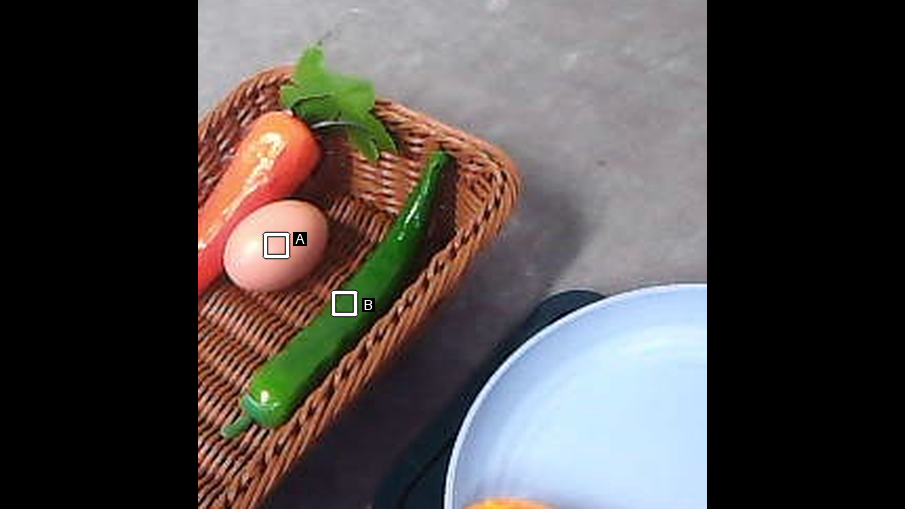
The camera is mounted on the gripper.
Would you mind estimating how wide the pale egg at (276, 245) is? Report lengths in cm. 5.3
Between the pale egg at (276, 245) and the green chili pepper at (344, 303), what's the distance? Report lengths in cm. 5.3
